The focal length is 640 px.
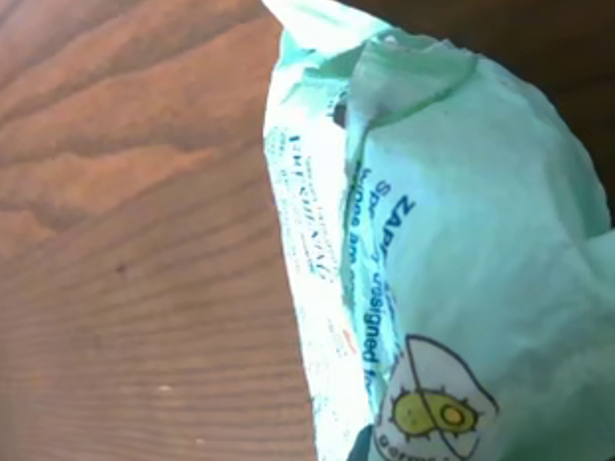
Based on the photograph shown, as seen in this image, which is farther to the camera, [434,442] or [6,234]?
[6,234]

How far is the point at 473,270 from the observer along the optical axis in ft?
0.202

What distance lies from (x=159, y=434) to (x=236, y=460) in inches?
1.55

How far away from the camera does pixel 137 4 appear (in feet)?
0.496

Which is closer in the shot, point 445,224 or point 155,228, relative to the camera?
point 445,224

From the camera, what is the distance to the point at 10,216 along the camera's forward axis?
24.1 cm

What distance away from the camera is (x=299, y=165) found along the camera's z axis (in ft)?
0.286

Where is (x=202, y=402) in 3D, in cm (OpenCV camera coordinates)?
(-2.6, 4.5, 17.5)

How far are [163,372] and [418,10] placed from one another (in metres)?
0.130

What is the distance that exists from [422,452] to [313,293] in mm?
35

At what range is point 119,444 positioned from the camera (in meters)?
0.223

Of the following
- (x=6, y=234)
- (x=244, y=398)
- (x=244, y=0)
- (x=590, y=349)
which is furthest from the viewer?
(x=6, y=234)

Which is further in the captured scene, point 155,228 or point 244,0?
point 155,228

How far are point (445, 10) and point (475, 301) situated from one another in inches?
1.94

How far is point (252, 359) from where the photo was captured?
15.2 centimetres

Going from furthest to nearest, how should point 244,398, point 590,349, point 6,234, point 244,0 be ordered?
1. point 6,234
2. point 244,398
3. point 244,0
4. point 590,349

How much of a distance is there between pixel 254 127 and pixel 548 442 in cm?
8.7

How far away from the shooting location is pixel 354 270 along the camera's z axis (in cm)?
7.3

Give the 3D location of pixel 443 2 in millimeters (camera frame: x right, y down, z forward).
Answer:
(20, -33, 91)

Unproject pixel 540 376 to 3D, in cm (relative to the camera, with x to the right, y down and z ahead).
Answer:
(2.3, 1.5, 6.1)

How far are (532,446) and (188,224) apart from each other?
0.109 meters

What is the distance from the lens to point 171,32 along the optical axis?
5.68 inches

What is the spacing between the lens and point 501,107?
0.068 m
